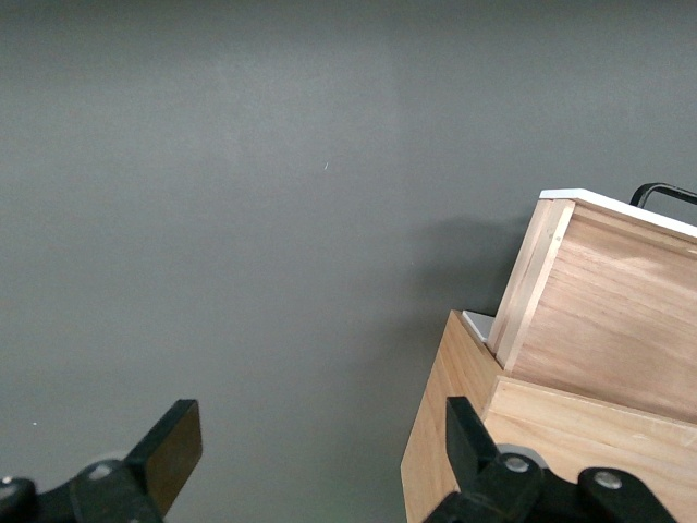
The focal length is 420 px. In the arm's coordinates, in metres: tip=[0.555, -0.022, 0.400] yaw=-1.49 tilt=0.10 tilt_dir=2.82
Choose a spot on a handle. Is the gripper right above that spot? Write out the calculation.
Handle: at (669, 190)
Where the gripper would land: (355, 258)
Offset right in the image ≈ 0.304 m
Offset up in the image ≈ 0.085 m
Image right, in the arm's axes = (cos(yaw), sin(yaw)) = (cos(-1.49), sin(-1.49)) = (0.081, -0.997)
Image up, in the arm's axes = (-sin(yaw), cos(yaw)) = (0.997, 0.081)
Move = offset right × image right + offset up × image up = 0.304 × (0.081, -0.997) + 0.085 × (0.997, 0.081) = (0.109, -0.296) m
Target = tip + move = (0.555, -0.022) + (0.109, -0.296) = (0.664, -0.318) m
Length of the move = √(0.109² + (-0.296)²) = 0.315 m
Lined up (within 0.02 m)? 0.315 ≥ 0.02, so no
